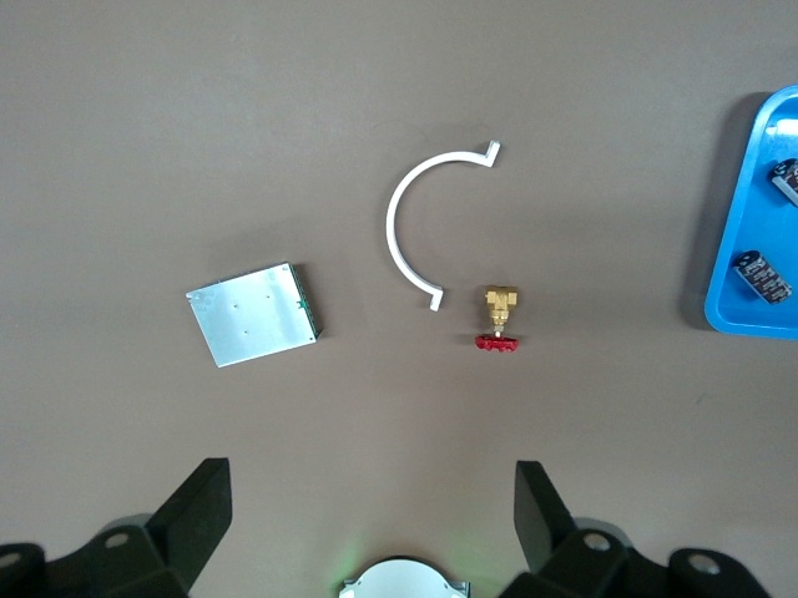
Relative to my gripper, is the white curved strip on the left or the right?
right
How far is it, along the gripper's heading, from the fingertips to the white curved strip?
37.3 cm
